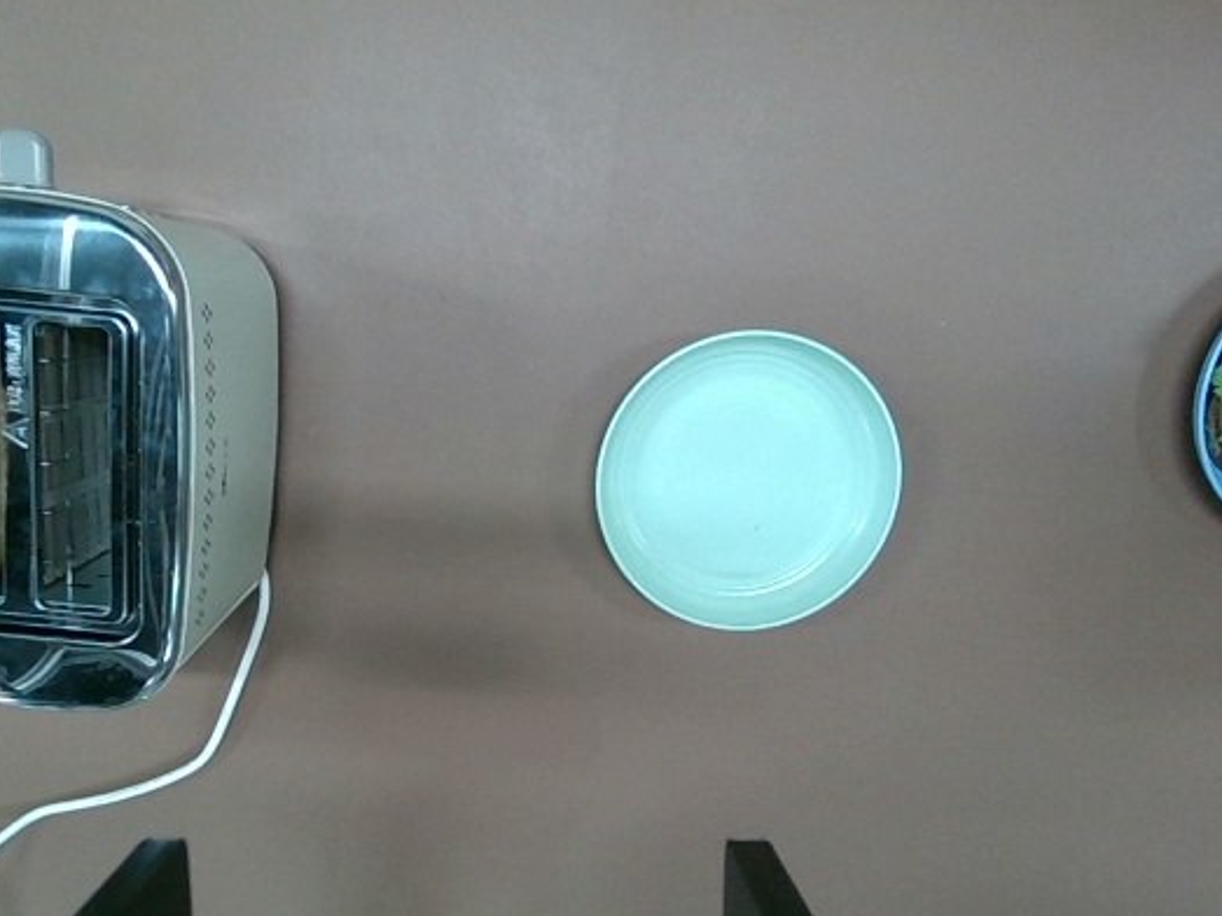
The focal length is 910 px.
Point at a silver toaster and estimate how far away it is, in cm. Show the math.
Position in the image: (129, 323)
Endpoints: (66, 195), (66, 706)
Apparent size = 706 − 195 = 511 px
Real size ≈ 24.6 cm
Depth = focal length × real size / apparent size = 910 × 24.6 / 511 = 43.8 cm
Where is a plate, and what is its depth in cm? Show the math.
Position in the image: (748, 475)
Endpoints: (596, 480), (900, 480)
Apparent size = 900 − 596 = 304 px
Real size ≈ 20.0 cm
Depth = focal length × real size / apparent size = 910 × 20.0 / 304 = 59.9 cm
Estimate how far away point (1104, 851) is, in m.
0.67
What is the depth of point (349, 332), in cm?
59.0
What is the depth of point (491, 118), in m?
0.56
